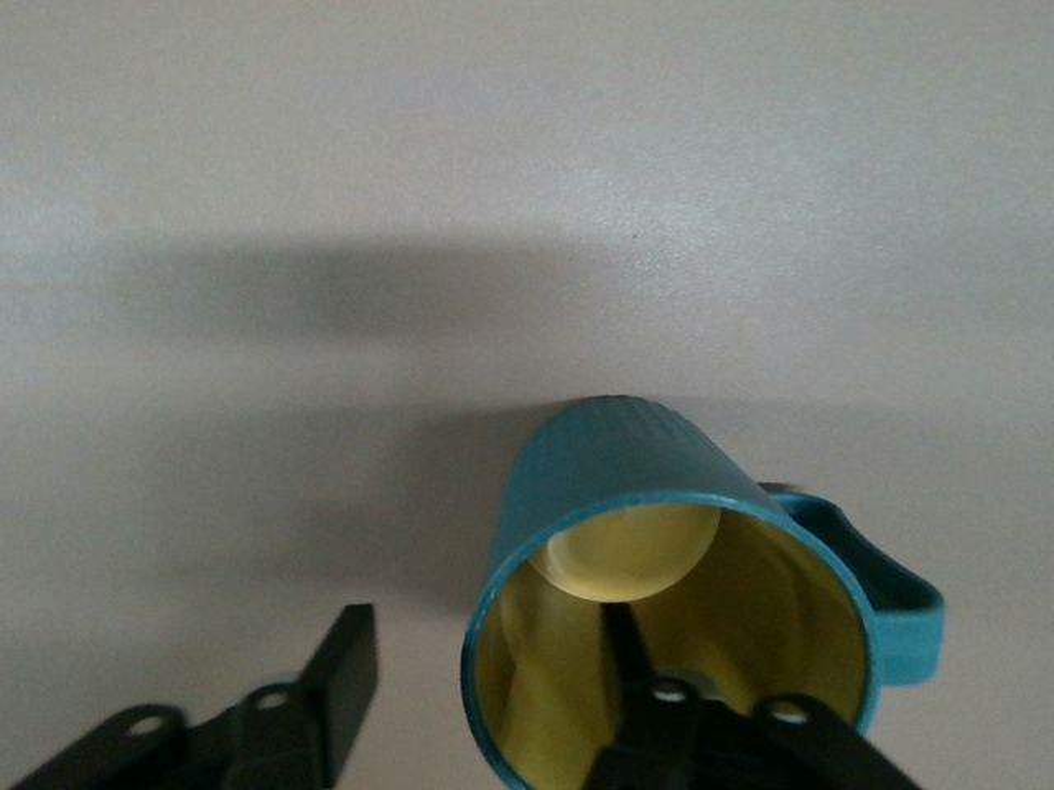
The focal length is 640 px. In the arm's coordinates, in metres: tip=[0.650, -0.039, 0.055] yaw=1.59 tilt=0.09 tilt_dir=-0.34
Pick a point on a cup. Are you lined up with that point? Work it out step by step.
Cup: pixel (659, 560)
Going straight down, the gripper lands at: (489, 629)
Gap right in the image ≈ 0.053 m
Gap up in the image ≈ -0.006 m, after correcting for the viewing angle (in raw pixels, the point is above the landing spot)
Image right, in the arm's axes = (cos(yaw), sin(yaw)) = (cos(1.59), sin(1.59)) = (-0.019, 1.000)
Image up, in the arm's axes = (-sin(yaw), cos(yaw)) = (-1.000, -0.019)
Move = gap right · image right + gap up · image up = 0.053 · (-0.019, 1.000) + (-0.006) · (-1.000, -0.019) = (0.005, 0.053) m
Target = tip + move = (0.650, -0.039) + (0.005, 0.053) = (0.655, 0.014) m
Length of the move = √(0.005² + 0.053²) = 0.053 m
Lined up (within 0.02 m)? 0.053 ≥ 0.02, so no
